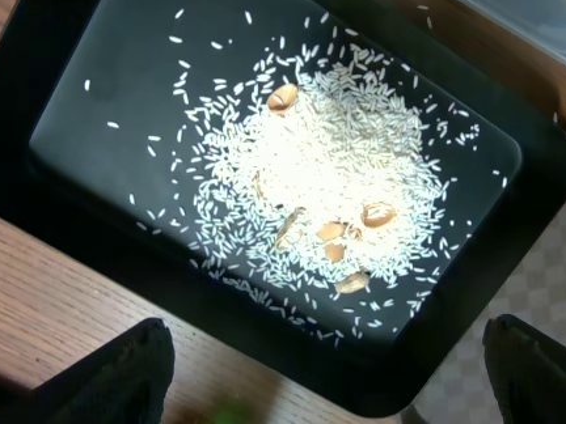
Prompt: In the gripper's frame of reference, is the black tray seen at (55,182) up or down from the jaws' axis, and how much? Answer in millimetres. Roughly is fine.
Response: In gripper coordinates, the vertical correction needed to align with the black tray seen at (55,182) is 32 mm down.

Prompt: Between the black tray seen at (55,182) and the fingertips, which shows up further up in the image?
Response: The black tray seen at (55,182) is further up in the image.

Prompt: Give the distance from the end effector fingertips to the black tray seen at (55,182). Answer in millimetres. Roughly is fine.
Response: The distance from the fingertips to the black tray seen at (55,182) is 219 mm.

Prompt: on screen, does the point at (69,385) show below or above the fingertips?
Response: The point at (69,385) appears below the fingertips in the image.

